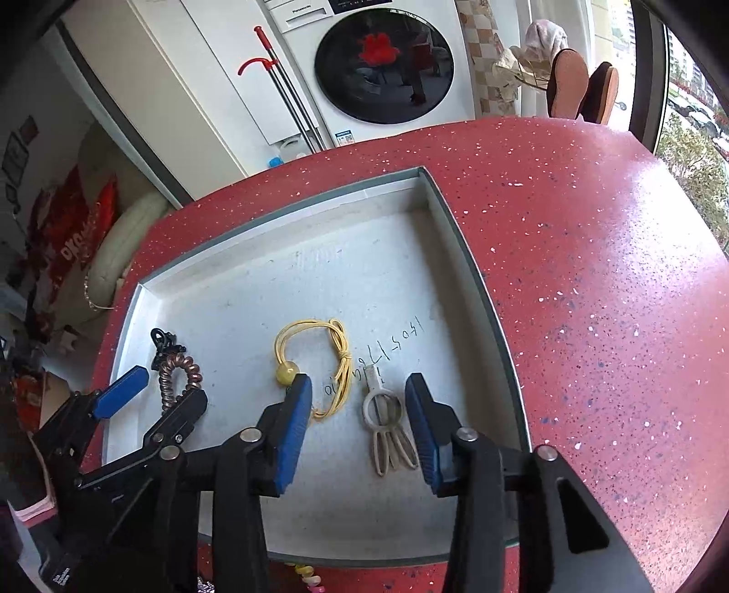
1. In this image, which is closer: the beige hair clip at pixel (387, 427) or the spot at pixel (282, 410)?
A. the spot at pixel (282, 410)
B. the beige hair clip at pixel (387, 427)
A
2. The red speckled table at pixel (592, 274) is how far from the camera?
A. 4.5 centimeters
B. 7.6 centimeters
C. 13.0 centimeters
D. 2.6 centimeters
C
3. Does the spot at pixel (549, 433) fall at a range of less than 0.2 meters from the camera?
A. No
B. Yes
B
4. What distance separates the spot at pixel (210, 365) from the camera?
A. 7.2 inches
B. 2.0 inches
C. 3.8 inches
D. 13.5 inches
A
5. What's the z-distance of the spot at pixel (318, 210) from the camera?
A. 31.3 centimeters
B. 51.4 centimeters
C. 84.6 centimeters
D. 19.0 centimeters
D
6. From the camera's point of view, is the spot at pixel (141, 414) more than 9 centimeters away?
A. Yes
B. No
A
